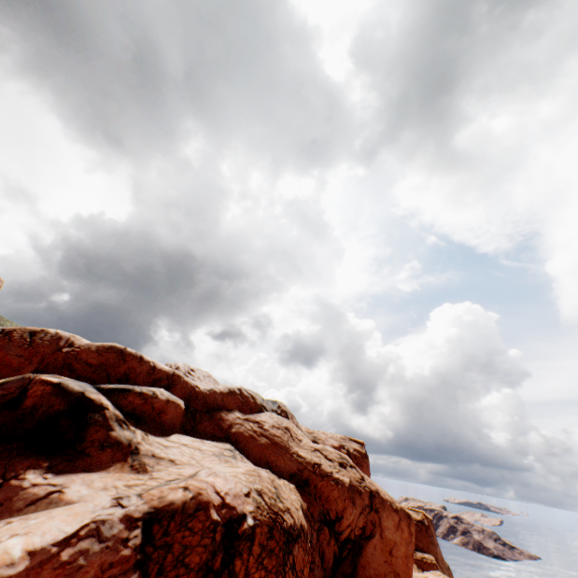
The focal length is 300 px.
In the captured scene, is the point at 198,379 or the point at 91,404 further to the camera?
the point at 198,379

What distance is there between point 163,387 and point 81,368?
6.84m

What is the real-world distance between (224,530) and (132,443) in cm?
878

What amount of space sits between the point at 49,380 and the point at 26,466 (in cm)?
566

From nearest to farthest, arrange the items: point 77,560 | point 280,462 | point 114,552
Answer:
1. point 77,560
2. point 114,552
3. point 280,462

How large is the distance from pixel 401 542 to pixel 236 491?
23382 millimetres

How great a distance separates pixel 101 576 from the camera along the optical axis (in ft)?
36.9

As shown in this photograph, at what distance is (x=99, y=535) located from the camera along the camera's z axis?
39.5ft

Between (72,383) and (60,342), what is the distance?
8857mm

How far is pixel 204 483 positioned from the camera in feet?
53.0

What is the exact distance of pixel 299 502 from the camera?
22012mm

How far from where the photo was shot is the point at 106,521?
12.7 metres

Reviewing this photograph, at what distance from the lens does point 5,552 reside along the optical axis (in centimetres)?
1034

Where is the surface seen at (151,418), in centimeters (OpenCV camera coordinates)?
(-1088, 1038, 2372)

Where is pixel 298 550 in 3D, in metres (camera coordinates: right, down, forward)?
(0.53, 14.91, 16.84)

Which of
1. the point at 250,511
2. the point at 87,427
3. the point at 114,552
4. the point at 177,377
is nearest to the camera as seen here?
the point at 114,552

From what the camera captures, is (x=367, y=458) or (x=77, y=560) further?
(x=367, y=458)

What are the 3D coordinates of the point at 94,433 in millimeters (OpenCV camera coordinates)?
(-12094, 9088, 18665)

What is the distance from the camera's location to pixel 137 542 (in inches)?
499

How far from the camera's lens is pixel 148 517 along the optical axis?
1373 centimetres

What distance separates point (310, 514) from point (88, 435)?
17606 mm

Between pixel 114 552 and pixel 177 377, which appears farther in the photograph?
pixel 177 377

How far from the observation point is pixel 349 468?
102 ft
